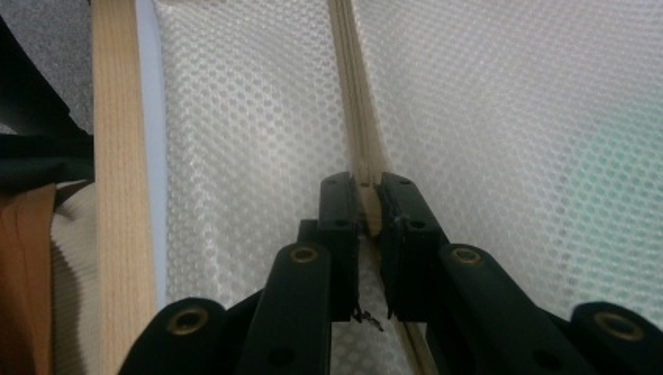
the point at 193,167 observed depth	12.3 centimetres
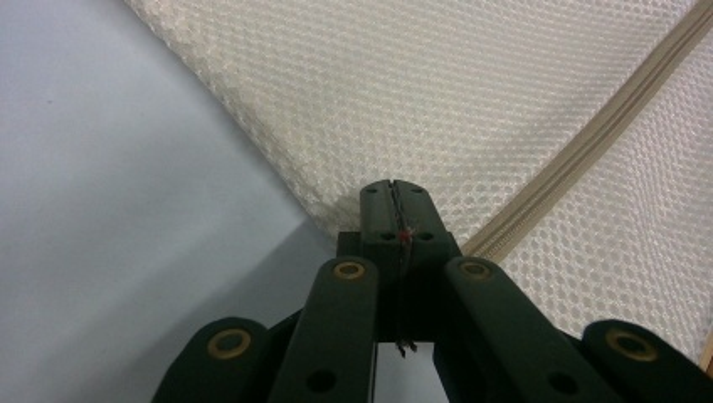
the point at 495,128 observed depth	13.4 centimetres
